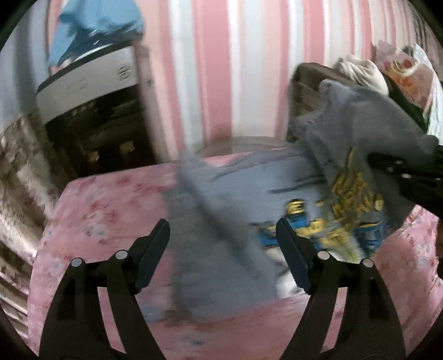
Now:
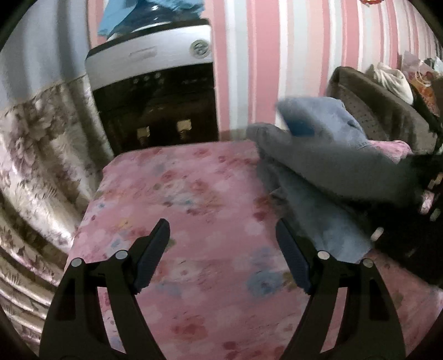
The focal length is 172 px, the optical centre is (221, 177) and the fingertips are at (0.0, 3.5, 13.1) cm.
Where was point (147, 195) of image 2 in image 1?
[78, 224]
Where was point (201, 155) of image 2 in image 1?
[124, 183]
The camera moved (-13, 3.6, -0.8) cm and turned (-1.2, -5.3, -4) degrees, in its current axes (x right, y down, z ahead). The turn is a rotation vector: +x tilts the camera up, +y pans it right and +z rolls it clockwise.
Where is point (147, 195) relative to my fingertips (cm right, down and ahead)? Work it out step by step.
Match in image 1: (78, 224)
Lens distortion: too large to triangulate
Depth ≈ 26.4 cm
Right of the camera ≈ -12.1 cm
Down from the camera ≈ 2.9 cm
Offset = (right, down, depth) - fingertips = (-12.1, 2.9, 26.4) - (0.0, 3.5, 13.1) = (-12.1, -0.6, 13.3) cm
Is that point where the fingertips would close? no
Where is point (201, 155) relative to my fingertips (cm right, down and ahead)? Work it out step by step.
Match in image 1: (124, 183)
Lens distortion: too large to triangulate
Depth ≈ 34.0 cm
Right of the camera ≈ -3.9 cm
Down from the camera ≈ -4.5 cm
Offset = (right, down, depth) - fingertips = (-3.9, -4.5, 34.0) - (0.0, 3.5, 13.1) = (-3.9, -8.0, 20.9) cm
Is that point where the fingertips would close? no
